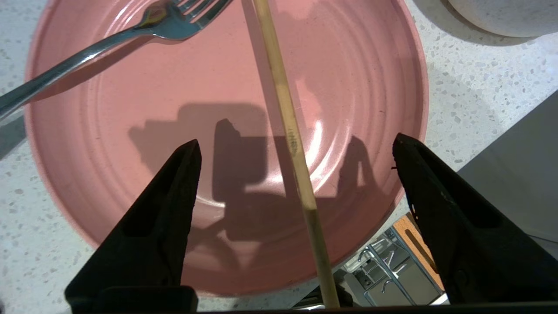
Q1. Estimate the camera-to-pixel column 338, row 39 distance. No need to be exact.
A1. Roughly 18 centimetres

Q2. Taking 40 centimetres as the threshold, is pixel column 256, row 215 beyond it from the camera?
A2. No

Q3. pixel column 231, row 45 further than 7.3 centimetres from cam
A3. Yes

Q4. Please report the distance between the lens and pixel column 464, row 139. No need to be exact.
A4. Roughly 18 centimetres

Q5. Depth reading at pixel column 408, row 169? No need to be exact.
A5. Roughly 11 centimetres

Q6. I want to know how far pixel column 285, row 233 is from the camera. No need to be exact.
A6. Roughly 17 centimetres

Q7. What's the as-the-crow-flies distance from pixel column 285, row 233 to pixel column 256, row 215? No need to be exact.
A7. Roughly 2 centimetres

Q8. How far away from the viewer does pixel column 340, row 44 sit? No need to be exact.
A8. Roughly 18 centimetres

